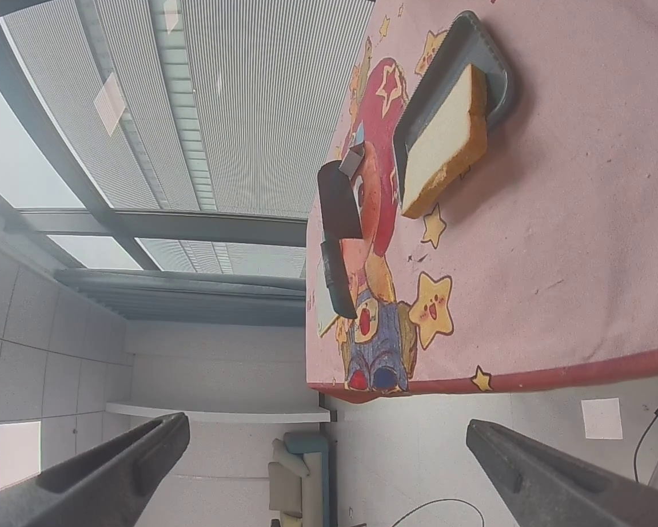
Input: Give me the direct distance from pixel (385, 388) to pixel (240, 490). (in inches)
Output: 174.4 inches
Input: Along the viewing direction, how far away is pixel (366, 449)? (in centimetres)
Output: 240.2 centimetres
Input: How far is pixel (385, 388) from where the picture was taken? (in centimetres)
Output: 32.7 centimetres
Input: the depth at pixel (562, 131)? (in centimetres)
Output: 11.8 centimetres
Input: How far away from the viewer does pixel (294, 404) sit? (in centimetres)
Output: 382.9 centimetres
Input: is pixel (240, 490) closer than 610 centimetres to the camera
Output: yes
